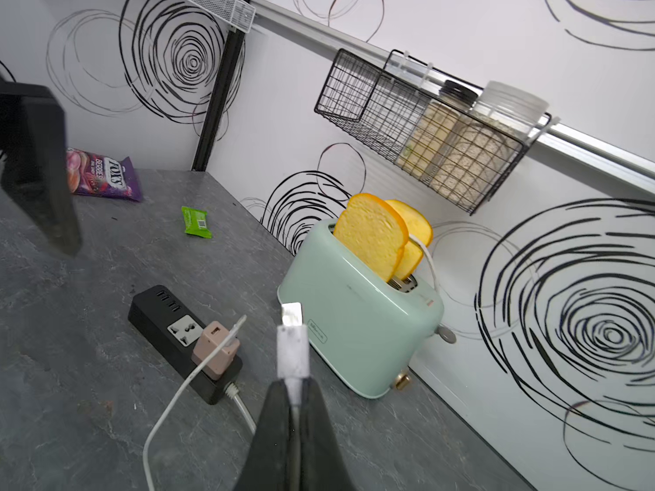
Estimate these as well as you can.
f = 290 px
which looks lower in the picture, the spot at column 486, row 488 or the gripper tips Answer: The spot at column 486, row 488.
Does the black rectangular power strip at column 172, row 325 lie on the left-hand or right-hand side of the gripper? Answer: Left.
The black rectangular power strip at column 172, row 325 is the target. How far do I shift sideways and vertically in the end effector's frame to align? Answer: 152 mm to the left; 175 mm down.
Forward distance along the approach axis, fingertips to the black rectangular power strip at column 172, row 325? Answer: Approx. 211 mm.
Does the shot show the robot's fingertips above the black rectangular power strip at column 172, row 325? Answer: No.
